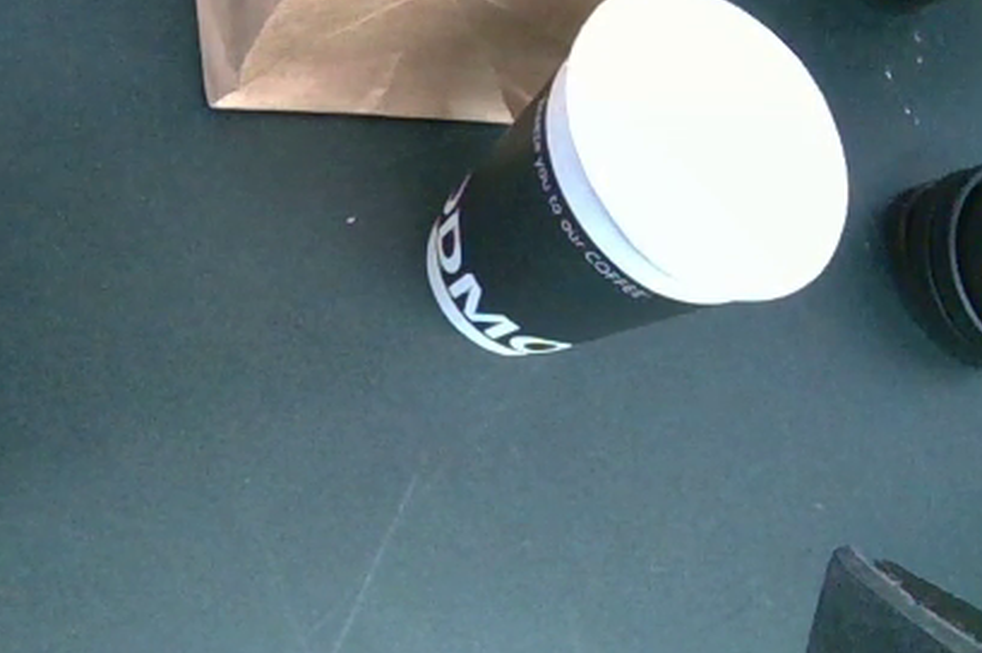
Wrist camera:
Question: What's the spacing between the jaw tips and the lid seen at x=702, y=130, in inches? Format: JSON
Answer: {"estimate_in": 7.0}

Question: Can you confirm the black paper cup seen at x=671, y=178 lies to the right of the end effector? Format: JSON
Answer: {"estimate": true}

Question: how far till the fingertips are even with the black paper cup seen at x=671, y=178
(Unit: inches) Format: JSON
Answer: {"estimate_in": 5.8}

